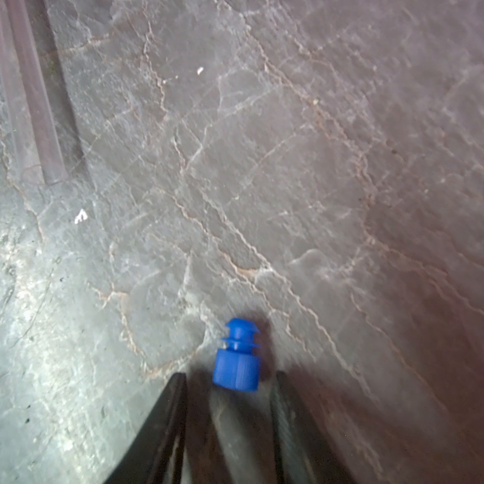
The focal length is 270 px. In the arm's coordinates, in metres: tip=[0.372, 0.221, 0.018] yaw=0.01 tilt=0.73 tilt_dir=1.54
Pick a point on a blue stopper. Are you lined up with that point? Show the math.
Blue stopper: pixel (236, 360)
Where the gripper would land if lowered straight down: (227, 389)
Offset right in the picture: about 0.002 m
Offset up in the picture: about 0.012 m
Picture right, in the arm's axes = (cos(yaw), sin(yaw)) = (cos(0.01), sin(0.01)) = (1.000, 0.010)
Picture up, in the arm's axes = (-sin(yaw), cos(yaw)) = (-0.010, 1.000)
Move = offset right * picture right + offset up * picture up = 0.002 * (1.000, 0.010) + 0.012 * (-0.010, 1.000) = (0.002, 0.012) m
New position = tip + move = (0.372, 0.221) + (0.002, 0.012) = (0.374, 0.233) m
Distance to move = sqrt(0.002^2 + 0.012^2) = 0.012 m
Lined up (within 0.02 m)? 0.012 < 0.02, so yes
